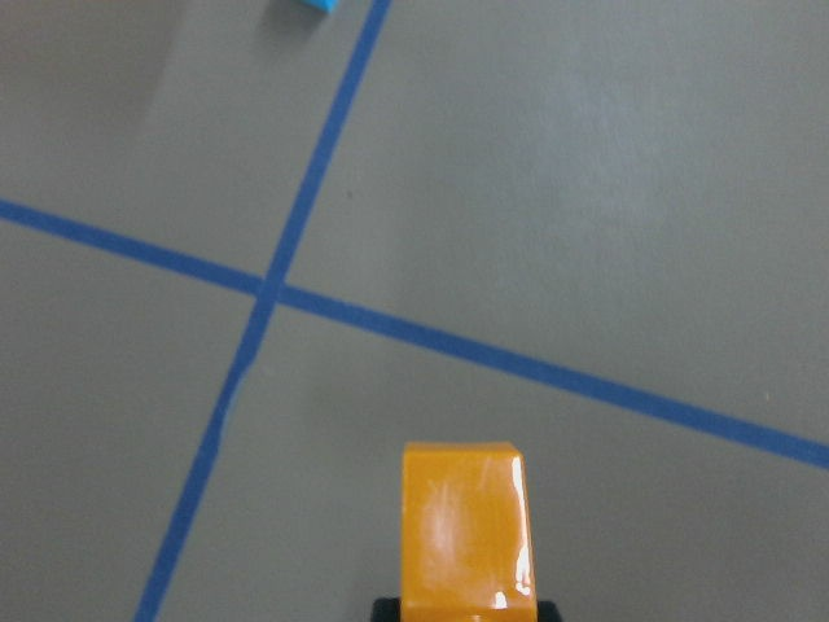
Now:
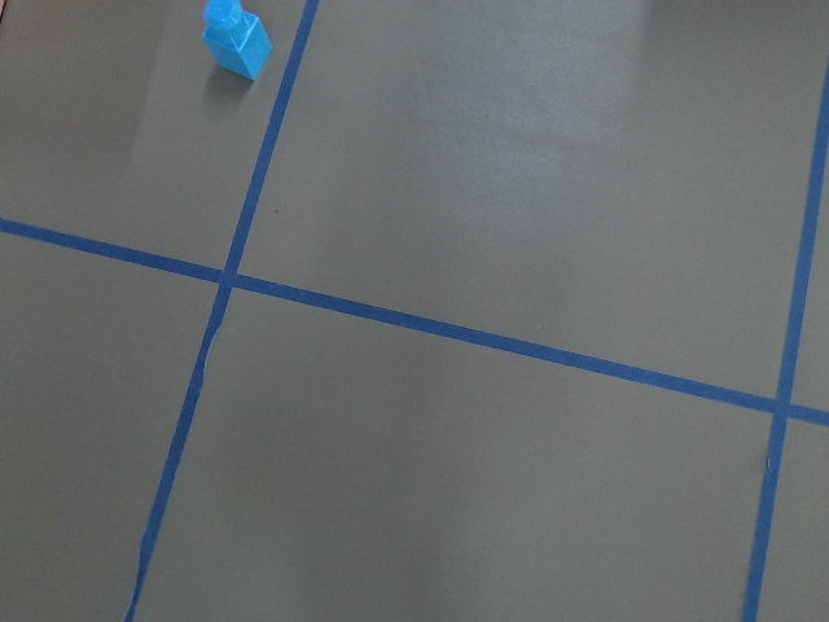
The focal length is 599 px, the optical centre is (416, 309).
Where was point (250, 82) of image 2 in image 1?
[323, 14]
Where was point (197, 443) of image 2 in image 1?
[201, 551]
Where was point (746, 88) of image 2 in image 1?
out of view
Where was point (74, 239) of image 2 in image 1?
[52, 221]
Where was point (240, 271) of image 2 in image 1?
[288, 280]
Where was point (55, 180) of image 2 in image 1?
[36, 139]
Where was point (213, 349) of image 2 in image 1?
[238, 397]
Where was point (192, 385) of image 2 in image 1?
[201, 453]
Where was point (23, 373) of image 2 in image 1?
out of view
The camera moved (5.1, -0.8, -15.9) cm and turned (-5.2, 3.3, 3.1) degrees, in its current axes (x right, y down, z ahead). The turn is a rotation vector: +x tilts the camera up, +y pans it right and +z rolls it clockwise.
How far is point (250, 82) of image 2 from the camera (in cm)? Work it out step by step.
Same point in image 1: (323, 14)
Lens distortion: small
Corrected for the turn = (323, 14) rotated by (5.2, -3.3, -3.1) degrees = (263, -54)
Disparity in y = -54 - 82 = -136 px
Pixels from centre = -54 - 309 = -363 px
Depth = (focal length * move down - pixels from centre * move ahead) / disparity = (599 * (-0.8) - (-363) * (-15.9)) / (-136) = (-479.2 - 5771.7) / (-136) = -6250.9 / (-136) = 46.0 cm
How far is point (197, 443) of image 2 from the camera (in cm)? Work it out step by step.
Same point in image 1: (201, 551)
Lens distortion: small
Corrected for the turn = (201, 551) rotated by (5.2, -3.3, -3.1) degrees = (181, 506)
Disparity in y = 506 - 443 = 63 px
Pixels from centre = 506 - 309 = 197 px
Depth = (focal length * move down - pixels from centre * move ahead) / disparity = (599 * (-0.8) - 197 * (-15.9)) / 63 = (-479.2 - (-3132.3)) / 63 = 2653.1 / 63 = 42.1 cm
